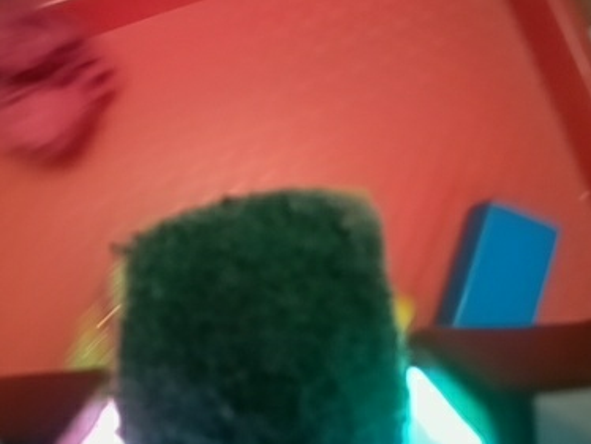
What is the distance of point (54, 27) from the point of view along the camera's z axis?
0.499ft

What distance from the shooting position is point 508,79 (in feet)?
0.68

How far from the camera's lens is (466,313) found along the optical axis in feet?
0.60

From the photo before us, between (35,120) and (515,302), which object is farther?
(515,302)

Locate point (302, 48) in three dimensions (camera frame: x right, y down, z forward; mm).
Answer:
(3, -65, 195)

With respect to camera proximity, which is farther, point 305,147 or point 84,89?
point 305,147

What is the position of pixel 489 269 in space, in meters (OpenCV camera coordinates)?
(0.068, 0.017, 0.185)

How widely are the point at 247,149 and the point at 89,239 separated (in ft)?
0.21

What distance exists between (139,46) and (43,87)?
0.04 meters

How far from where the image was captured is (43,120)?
153mm

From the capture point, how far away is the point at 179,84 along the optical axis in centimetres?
18.7

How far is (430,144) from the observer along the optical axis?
0.20 m

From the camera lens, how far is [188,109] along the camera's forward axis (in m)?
0.19

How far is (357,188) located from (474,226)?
4.4 cm

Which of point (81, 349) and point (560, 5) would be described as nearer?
point (81, 349)

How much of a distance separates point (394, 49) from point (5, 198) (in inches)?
6.02

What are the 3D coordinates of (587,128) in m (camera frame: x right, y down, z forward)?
(0.112, -0.036, 0.200)

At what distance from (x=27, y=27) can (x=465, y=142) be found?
0.513 feet

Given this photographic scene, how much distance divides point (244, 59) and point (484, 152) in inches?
3.86

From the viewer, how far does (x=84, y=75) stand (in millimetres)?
163

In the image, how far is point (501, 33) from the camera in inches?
8.20
